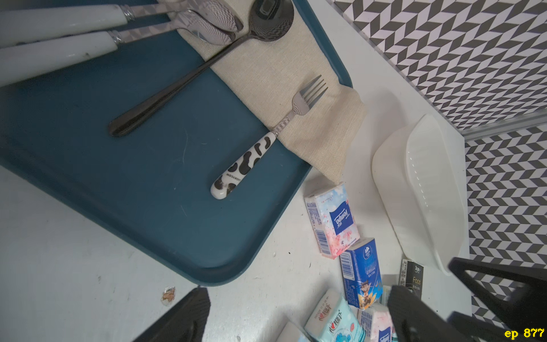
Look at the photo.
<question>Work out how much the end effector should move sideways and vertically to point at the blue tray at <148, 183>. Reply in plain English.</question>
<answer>Shift 10.9 centimetres to the left and 1.7 centimetres up.</answer>
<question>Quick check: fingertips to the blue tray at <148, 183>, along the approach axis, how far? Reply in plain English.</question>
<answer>I'd say 7.1 centimetres.</answer>
